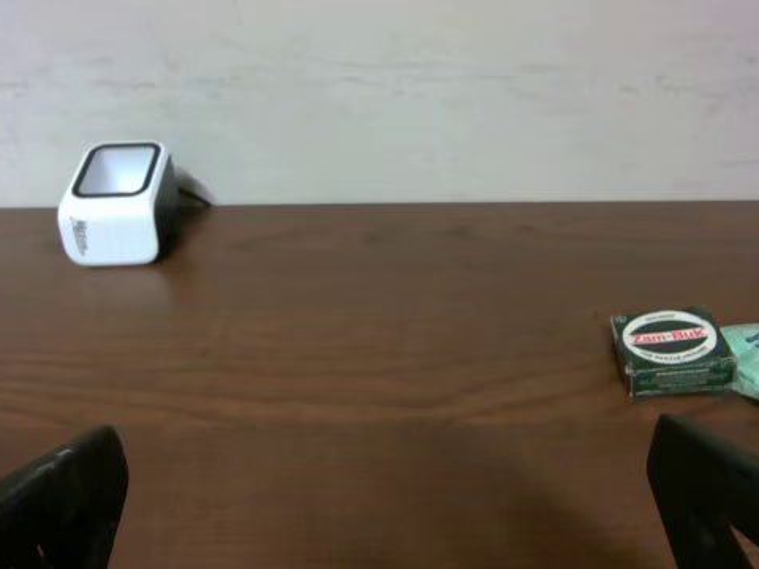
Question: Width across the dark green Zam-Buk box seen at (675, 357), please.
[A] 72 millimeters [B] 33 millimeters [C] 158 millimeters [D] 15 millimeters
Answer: A

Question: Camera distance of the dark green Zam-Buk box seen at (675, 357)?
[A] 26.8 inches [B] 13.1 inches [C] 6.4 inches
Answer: B

